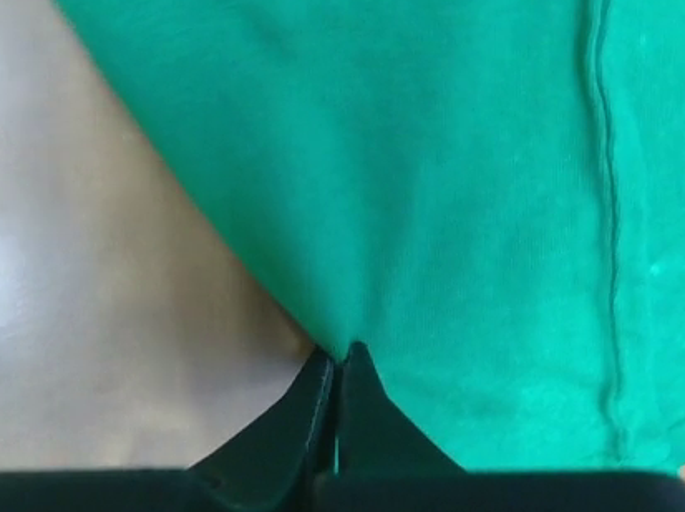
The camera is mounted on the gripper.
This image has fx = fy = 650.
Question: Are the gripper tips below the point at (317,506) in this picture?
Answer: no

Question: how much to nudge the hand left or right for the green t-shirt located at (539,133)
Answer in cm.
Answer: right by 4 centimeters

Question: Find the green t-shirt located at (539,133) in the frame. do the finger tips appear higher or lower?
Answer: lower

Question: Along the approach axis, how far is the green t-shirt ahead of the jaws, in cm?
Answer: 3 centimeters

